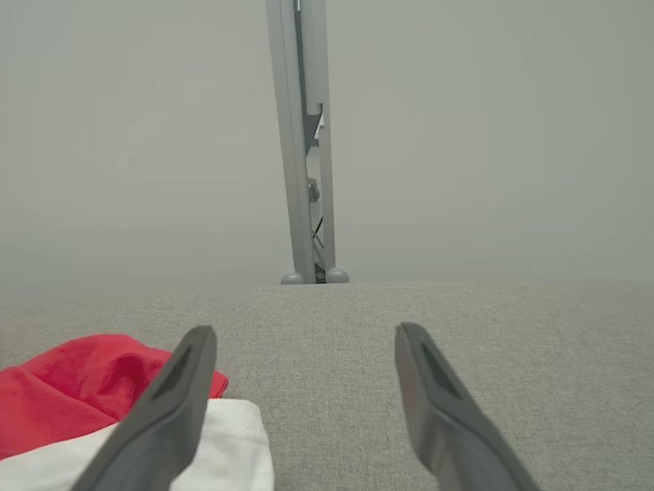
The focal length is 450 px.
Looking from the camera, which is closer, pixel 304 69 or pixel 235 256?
pixel 304 69

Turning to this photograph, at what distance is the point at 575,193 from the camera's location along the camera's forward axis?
0.697 metres

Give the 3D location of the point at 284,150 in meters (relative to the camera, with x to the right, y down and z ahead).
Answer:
(-0.065, -0.140, 0.681)

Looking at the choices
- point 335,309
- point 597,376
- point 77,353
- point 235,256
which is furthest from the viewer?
point 235,256

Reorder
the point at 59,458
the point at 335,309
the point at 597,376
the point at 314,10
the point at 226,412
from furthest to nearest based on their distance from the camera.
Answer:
the point at 314,10
the point at 335,309
the point at 597,376
the point at 226,412
the point at 59,458

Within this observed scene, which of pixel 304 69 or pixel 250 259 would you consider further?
pixel 250 259

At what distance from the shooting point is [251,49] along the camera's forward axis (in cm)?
62.8

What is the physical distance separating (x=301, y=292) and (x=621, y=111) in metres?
0.528

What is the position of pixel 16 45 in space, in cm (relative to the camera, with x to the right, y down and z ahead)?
(-43.2, -27.8, 62.0)

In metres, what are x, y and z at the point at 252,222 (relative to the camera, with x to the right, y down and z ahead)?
(-0.123, -0.036, 0.722)

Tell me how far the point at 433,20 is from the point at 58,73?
518mm

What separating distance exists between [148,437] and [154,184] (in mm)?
686

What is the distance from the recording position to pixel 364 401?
27.6 cm

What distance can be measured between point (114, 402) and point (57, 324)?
0.221 m

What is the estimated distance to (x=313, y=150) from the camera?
2.262 ft

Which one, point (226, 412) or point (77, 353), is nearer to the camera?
point (226, 412)

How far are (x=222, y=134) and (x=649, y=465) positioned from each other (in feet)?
2.013

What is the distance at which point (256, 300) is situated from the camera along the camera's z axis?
42.3 cm

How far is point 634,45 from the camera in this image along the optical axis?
620 millimetres

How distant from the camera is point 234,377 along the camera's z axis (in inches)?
11.82

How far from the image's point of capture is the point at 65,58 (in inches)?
24.72

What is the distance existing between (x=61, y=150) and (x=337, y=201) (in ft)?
1.412

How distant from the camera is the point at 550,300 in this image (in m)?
0.405
